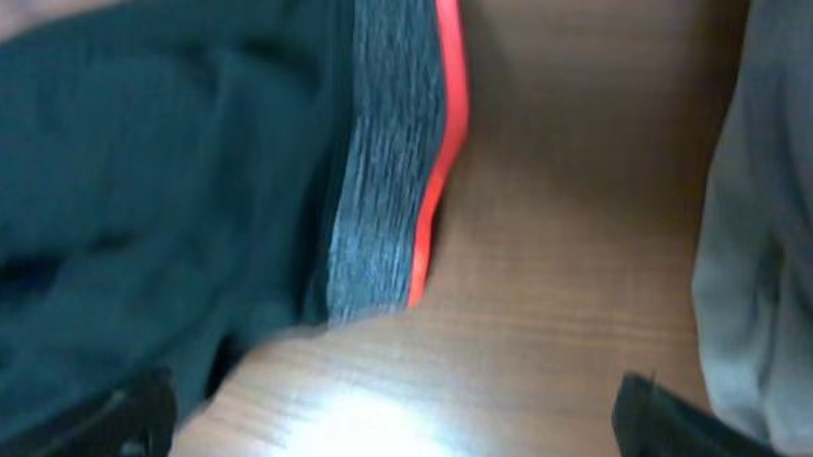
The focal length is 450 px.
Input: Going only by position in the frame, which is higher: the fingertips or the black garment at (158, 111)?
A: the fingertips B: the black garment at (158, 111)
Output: B
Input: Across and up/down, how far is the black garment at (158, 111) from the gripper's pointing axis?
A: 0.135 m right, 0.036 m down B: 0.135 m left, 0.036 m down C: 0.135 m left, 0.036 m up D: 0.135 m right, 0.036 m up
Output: C
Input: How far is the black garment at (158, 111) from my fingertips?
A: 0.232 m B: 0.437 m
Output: A
